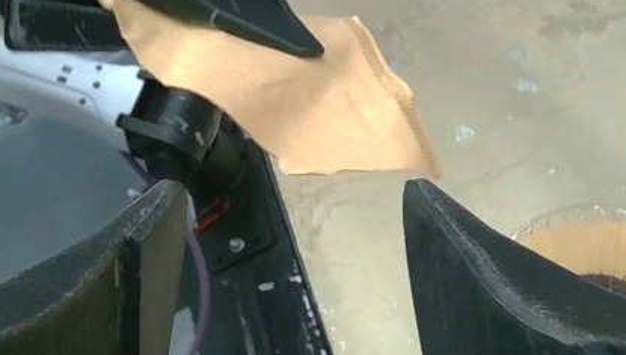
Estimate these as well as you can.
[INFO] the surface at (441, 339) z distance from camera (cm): 11.3
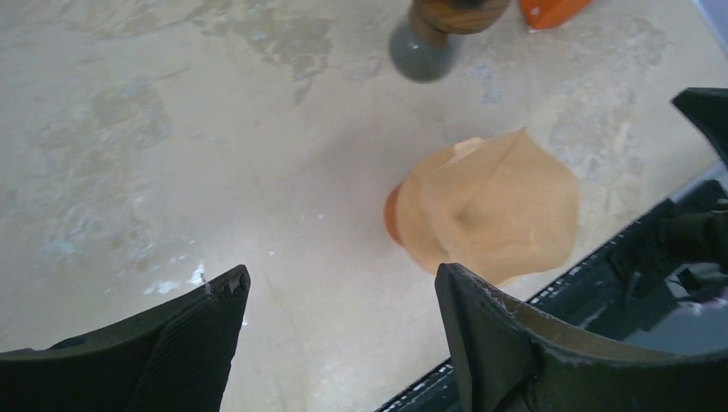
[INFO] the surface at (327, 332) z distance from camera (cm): 43.7
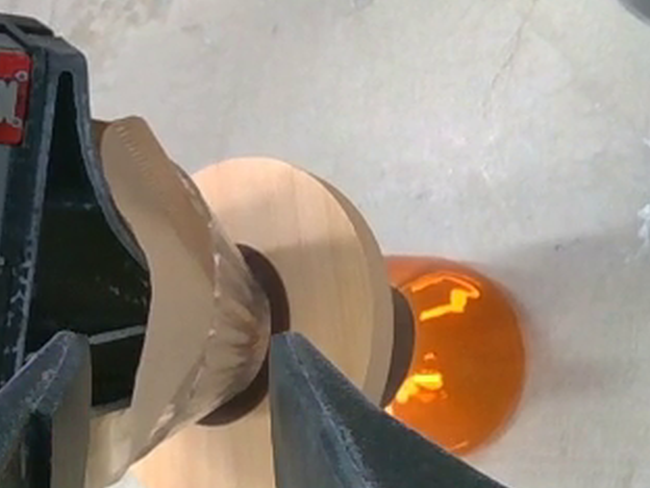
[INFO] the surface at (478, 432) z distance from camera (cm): 38.2
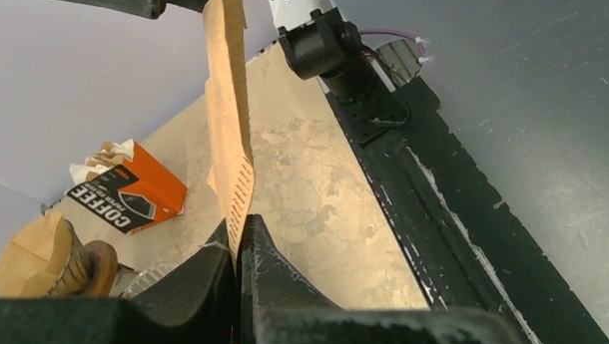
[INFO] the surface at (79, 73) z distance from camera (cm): 78.6
